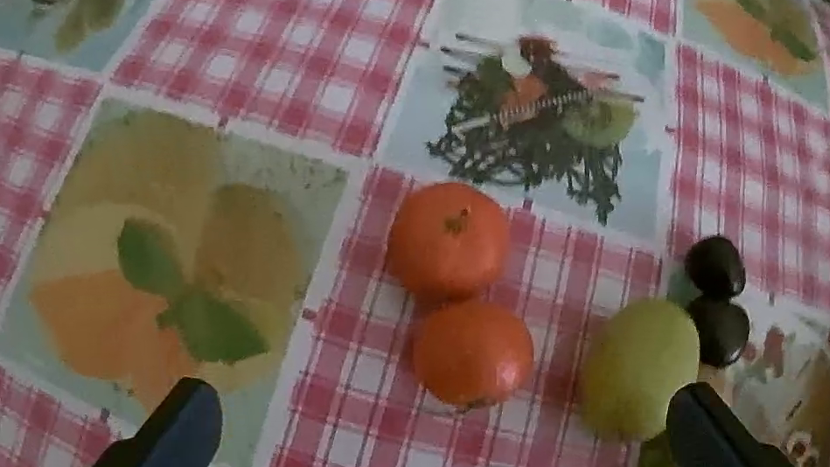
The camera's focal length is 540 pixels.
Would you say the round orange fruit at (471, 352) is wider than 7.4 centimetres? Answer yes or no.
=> No
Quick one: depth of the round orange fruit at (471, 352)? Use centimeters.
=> Roughly 15.4 centimetres
